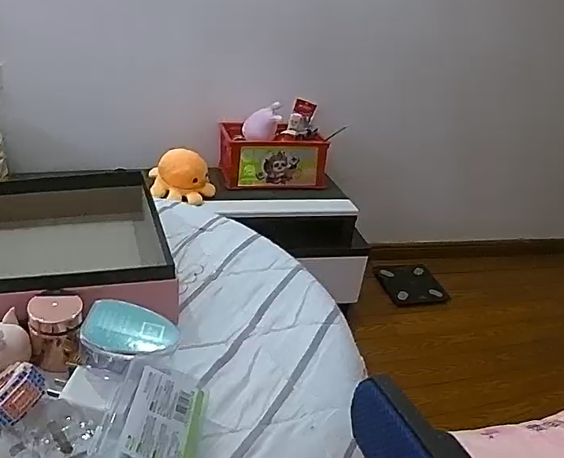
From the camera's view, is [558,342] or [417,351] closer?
[417,351]

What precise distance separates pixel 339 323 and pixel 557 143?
217.7 cm

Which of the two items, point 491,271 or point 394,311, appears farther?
point 491,271

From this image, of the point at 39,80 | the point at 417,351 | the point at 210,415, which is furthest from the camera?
the point at 417,351

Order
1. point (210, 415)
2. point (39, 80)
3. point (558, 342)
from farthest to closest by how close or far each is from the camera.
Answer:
point (558, 342)
point (39, 80)
point (210, 415)

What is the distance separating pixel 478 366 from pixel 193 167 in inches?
44.48

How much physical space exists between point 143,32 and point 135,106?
24.9cm

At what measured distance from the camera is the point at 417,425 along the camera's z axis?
92mm

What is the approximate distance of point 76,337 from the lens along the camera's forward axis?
0.34 m

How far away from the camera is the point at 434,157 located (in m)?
1.93

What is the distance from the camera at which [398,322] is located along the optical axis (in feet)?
5.49

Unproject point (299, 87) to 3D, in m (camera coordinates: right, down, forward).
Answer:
(0.077, -0.488, 1.653)

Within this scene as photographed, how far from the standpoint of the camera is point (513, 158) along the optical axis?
2.05 m

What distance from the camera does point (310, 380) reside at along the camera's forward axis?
0.37 meters

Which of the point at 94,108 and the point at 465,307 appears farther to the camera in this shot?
the point at 465,307

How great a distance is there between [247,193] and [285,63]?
48.8 cm

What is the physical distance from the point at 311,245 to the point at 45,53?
1.04m

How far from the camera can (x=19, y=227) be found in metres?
0.53

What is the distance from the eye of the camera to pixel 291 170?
1533mm

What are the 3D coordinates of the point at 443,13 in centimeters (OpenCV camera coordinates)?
(67.2, -80.5, 168.4)

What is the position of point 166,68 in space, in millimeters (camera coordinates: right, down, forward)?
(-357, -528, 1498)

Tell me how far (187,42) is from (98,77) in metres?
0.32

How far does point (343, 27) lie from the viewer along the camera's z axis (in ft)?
5.27
